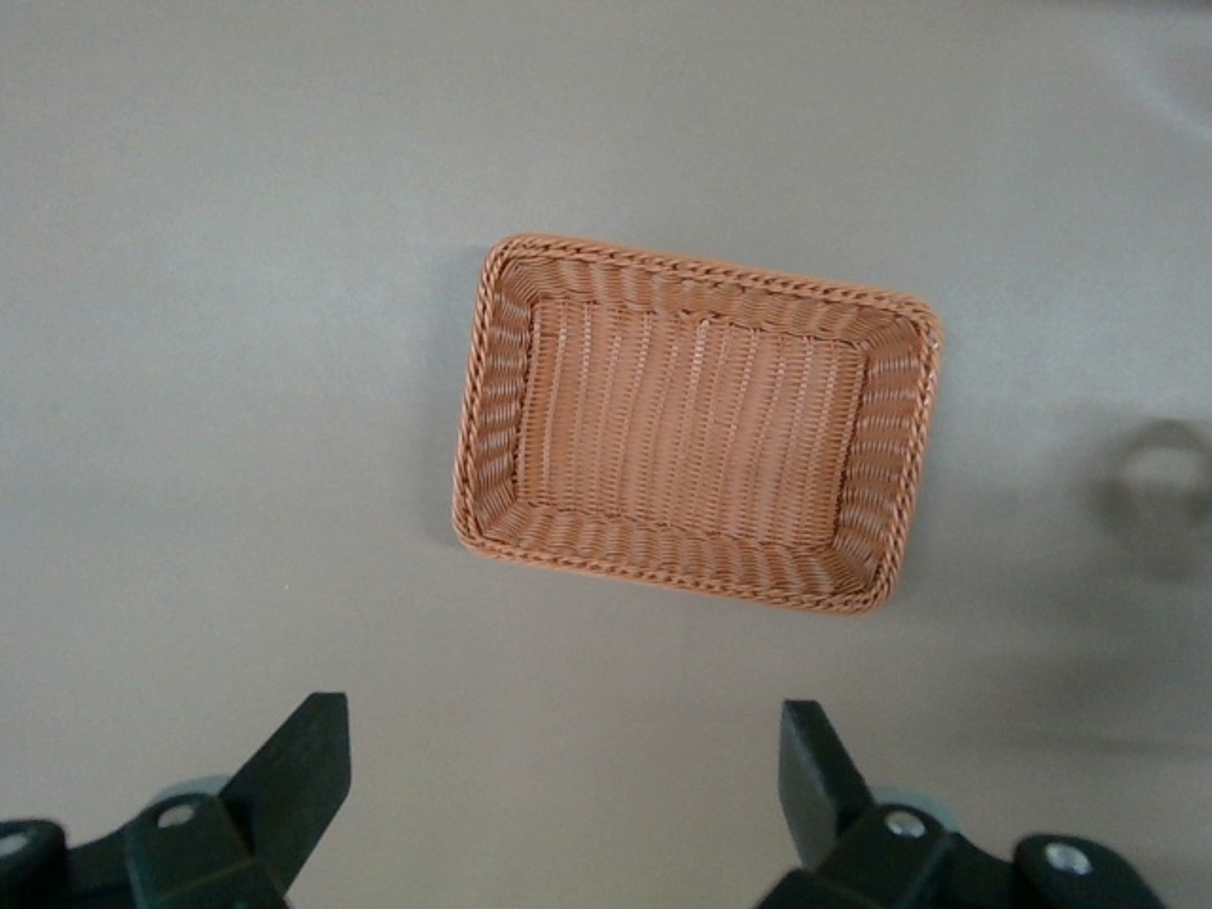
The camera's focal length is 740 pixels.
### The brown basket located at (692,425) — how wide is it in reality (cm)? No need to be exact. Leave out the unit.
34

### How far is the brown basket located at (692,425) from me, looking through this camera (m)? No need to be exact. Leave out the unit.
0.61

